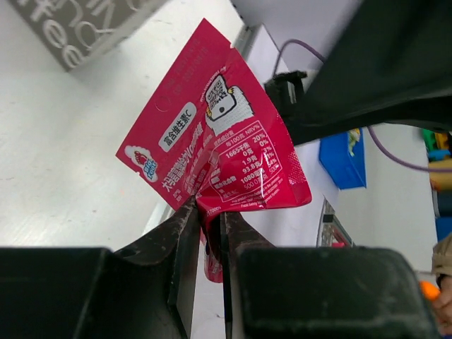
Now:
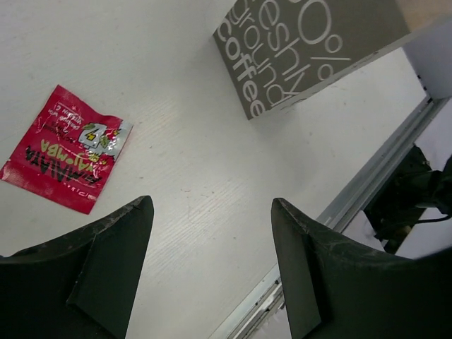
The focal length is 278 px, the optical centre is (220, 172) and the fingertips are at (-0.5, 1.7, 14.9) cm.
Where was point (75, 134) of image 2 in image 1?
out of view
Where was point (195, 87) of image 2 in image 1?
out of view
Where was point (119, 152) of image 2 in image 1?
out of view
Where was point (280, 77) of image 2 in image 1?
[85, 11]
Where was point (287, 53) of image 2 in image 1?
out of view
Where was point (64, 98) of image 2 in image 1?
out of view
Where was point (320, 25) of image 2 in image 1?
out of view
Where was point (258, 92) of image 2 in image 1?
[66, 34]
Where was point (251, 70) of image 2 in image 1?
[45, 6]
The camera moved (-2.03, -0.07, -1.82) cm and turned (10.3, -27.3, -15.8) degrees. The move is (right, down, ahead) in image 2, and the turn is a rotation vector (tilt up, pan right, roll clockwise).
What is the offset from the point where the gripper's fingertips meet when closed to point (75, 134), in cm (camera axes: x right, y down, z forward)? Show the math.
Match in image 1: out of view, so can't triangulate
Estimated depth ≈ 28.6 cm
Right of the camera ≈ -15.1 cm
Down from the camera ≈ -3.9 cm
From the fingertips = (right, down, depth) − fingertips = (-15.1, -3.9, 28.6) − (-0.5, 1.7, 14.9) = (-14.6, -5.6, 13.7) cm
Would closing now pinch that exact spot? no
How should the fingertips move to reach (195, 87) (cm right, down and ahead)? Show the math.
Match in image 1: out of view, so can't triangulate
Estimated depth ≈ 35.9 cm
Right of the camera = (x − centre x) × depth / focal length = (195 − 220) × 35.9 / 278 = -3.2 cm
Down from the camera = (y − centre y) × depth / focal length = (87 − 172) × 35.9 / 278 = -11.0 cm
From the fingertips = (right, down, depth) − fingertips = (-3.2, -11.0, 35.9) − (-0.5, 1.7, 14.9) = (-2.7, -12.7, 21.0) cm
Would closing now pinch that exact spot? no
